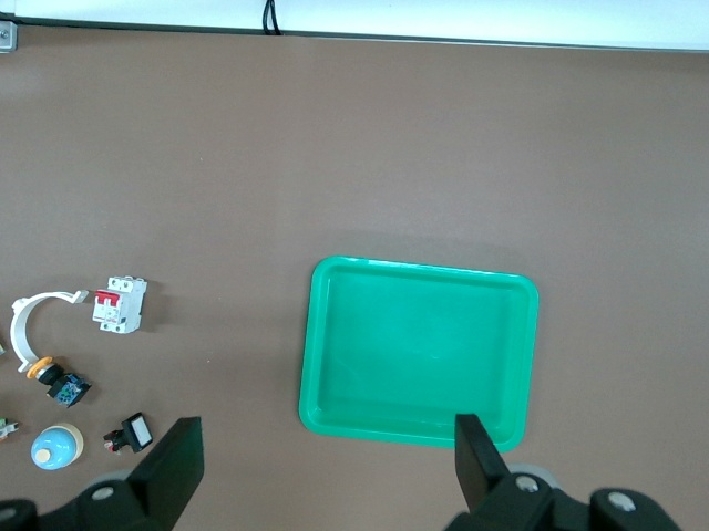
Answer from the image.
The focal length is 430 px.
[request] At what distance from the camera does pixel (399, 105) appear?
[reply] approx. 0.647 metres
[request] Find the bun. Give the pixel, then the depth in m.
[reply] can't see any bun
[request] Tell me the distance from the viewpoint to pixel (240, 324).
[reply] approx. 0.653 metres
